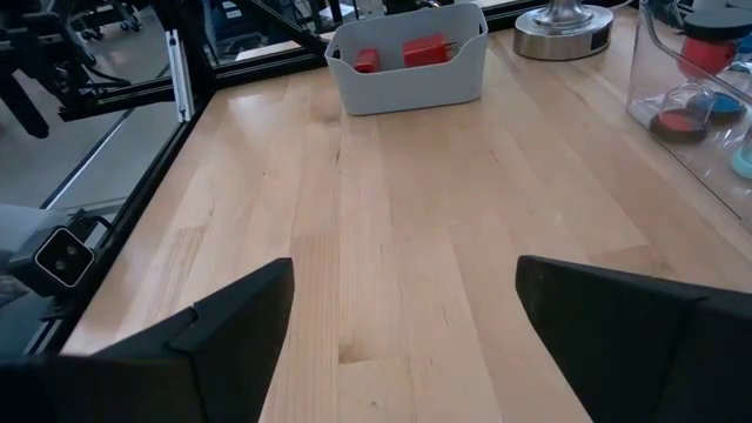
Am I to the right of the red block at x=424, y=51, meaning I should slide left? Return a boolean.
false
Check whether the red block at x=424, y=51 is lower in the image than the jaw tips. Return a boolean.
false
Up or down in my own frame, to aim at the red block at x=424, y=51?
up
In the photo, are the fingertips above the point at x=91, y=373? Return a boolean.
true
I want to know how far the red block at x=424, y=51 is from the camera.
48.1 centimeters
